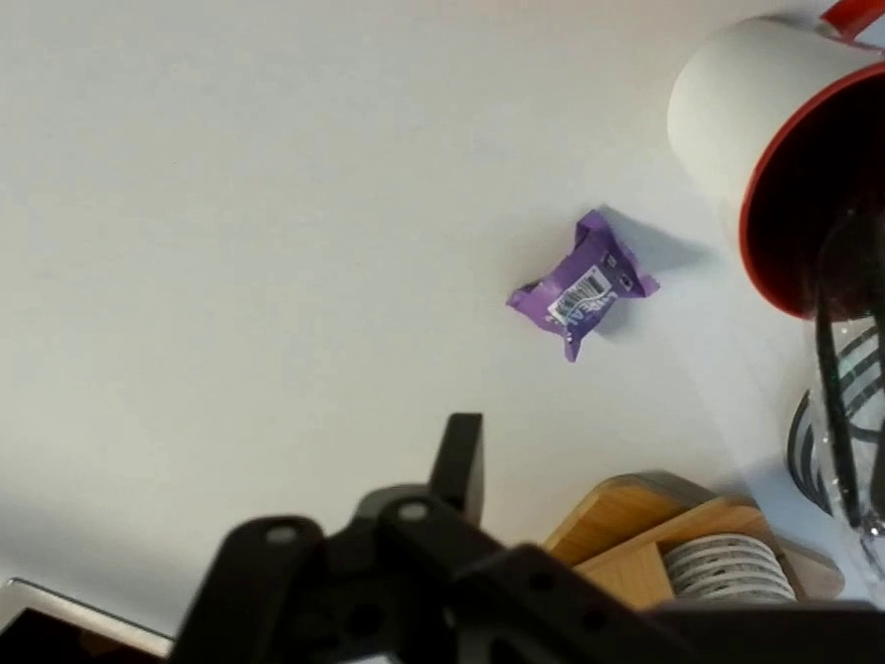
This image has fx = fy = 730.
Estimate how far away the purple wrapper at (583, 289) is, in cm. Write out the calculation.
Real size ≈ 5.5 cm
Edges: (544, 329), (627, 247)
Apparent size = √((627 - 544)² + (329 - 247)²) = 117 px
Depth = focal length × real size / apparent size = 730 × 5.5 / 117 = 34.3 cm
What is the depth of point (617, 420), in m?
0.416
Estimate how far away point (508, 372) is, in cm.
38.6
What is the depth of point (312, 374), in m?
0.368
